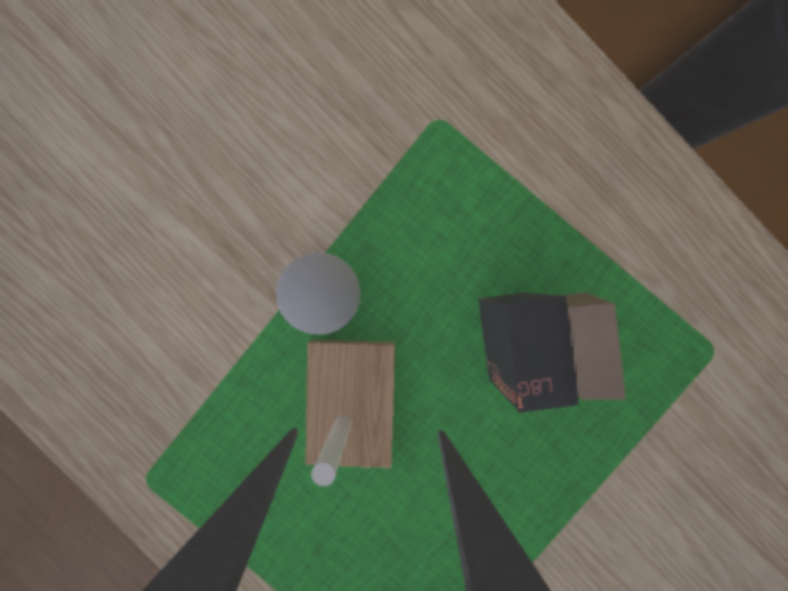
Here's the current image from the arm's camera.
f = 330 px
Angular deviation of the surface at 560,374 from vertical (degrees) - 90°
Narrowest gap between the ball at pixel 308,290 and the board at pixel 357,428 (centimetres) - 1.3 centimeters
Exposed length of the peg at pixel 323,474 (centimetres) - 6.7 centimeters
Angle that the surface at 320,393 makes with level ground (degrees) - 0°
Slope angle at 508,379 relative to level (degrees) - 89°
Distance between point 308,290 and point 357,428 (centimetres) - 11.7 centimeters
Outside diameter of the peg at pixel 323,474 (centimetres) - 1.3 centimeters
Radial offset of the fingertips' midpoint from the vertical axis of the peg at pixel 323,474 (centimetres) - 4.5 centimeters
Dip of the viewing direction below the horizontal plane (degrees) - 88°
